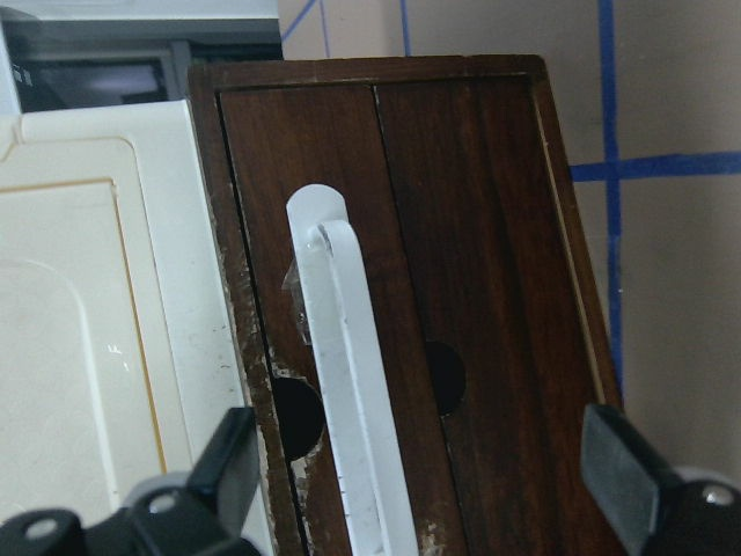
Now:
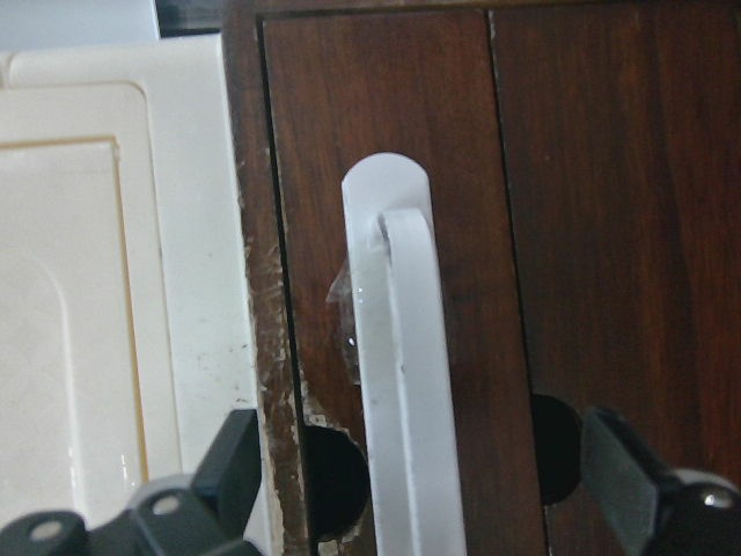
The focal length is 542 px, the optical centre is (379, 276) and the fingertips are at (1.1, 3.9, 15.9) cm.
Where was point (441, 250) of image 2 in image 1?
[360, 247]
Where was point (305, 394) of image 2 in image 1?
[272, 355]
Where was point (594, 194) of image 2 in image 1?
[451, 206]
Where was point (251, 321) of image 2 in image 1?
[229, 307]
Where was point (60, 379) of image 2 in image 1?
[82, 364]
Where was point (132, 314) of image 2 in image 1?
[136, 310]
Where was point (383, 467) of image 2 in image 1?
[334, 399]
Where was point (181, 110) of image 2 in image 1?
[162, 157]
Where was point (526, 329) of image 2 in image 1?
[417, 298]
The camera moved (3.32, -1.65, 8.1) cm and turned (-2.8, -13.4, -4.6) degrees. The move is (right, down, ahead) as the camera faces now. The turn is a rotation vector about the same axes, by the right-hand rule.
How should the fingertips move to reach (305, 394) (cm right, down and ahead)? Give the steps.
Match in image 1: (272, 355)
Lens distortion: small
Without the rotation = (272, 355) rotated by (2.8, 13.4, 4.6) degrees = (395, 323)
Shift in x = 395 − 305 = 90 px
Pixels from centre = 395 − 379 = 16 px
Depth = (focal length × move right − pixels from centre × move ahead) ÷ shift = (542 × 3.32 − 16 × 8.1) ÷ 90 = (1799.44 − 129.6) ÷ 90 = 1669.84 ÷ 90 = 18.6 cm
Right of the camera = (x − centre x) × depth ÷ focal length = (305 − 379) × 18.6 ÷ 542 = -2.5 cm
Down from the camera = (y − centre y) × depth ÷ focal length = (394 − 276) × 18.6 ÷ 542 = 4.0 cm
Offset = (right, down, depth) − fingertips = (-2.5, 4.0, 18.6) − (1.1, 3.9, 15.9) = (-3.6, 0.1, 2.7) cm
Between the fingers? no
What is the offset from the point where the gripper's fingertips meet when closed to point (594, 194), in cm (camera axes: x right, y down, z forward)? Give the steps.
Match in image 1: (451, 206)
Lens distortion: small, but the parallax is too slight for a reliable depth
Depth ≈ 19.5 cm
Right of the camera = (x − centre x) × depth ÷ focal length = (594 − 379) × 19.5 ÷ 542 = 7.7 cm
Down from the camera = (y − centre y) × depth ÷ focal length = (194 − 276) × 19.5 ÷ 542 = -3.0 cm
Offset = (right, down, depth) − fingertips = (7.7, -3.0, 19.5) − (1.1, 3.9, 15.9) = (6.6, -6.9, 3.6) cm
Between the fingers? no
